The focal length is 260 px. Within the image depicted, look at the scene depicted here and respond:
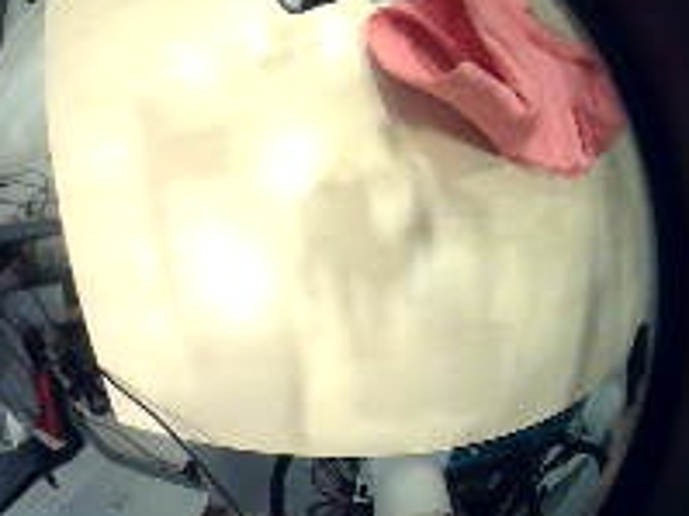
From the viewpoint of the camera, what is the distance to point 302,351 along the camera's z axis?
248 mm

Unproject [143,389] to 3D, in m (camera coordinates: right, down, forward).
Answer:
(-0.240, 0.179, 0.239)

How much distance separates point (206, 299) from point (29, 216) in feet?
5.68

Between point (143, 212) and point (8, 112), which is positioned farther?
point (8, 112)

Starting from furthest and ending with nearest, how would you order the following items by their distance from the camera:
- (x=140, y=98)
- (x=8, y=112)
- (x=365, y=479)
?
(x=8, y=112) > (x=365, y=479) > (x=140, y=98)

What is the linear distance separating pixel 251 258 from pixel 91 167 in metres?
0.22

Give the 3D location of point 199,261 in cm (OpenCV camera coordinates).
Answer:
(-13.5, 0.2, 22.3)

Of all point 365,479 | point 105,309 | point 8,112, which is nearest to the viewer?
point 105,309

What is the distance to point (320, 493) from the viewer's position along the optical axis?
47.5cm

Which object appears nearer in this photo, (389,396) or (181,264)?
(181,264)

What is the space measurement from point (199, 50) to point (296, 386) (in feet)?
1.17

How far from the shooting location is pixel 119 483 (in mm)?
858

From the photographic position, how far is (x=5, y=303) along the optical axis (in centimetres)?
38.4

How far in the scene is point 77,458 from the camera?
82.5 centimetres

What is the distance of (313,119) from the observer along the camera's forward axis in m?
0.22

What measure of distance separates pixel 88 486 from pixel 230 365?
1982 millimetres

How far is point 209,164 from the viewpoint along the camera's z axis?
0.21 meters

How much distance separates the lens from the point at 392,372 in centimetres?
26.1

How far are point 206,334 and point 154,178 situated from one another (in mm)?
176

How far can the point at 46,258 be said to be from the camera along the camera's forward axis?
762 mm

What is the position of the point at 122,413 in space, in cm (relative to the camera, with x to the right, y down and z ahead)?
(-29.2, 23.9, 23.9)

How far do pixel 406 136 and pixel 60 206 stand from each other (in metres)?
0.40

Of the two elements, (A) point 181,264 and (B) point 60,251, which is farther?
(B) point 60,251
